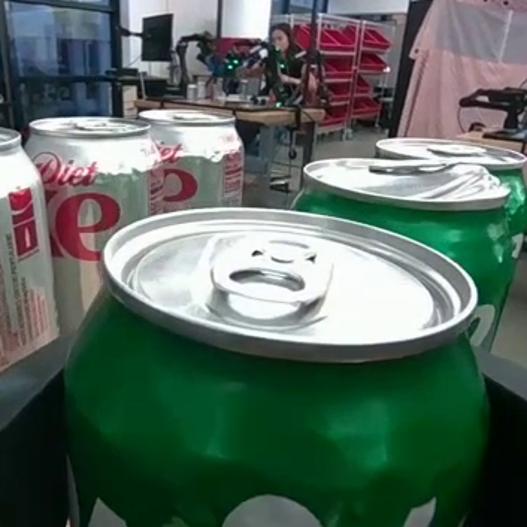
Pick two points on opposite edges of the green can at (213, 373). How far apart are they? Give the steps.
True size ≈ 6.2 cm
Opposite edges: (66, 373), (479, 373)
Size in the image = 479 − 66 = 413 px
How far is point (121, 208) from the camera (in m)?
0.21
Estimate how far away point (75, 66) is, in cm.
456.7
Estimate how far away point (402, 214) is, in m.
0.12
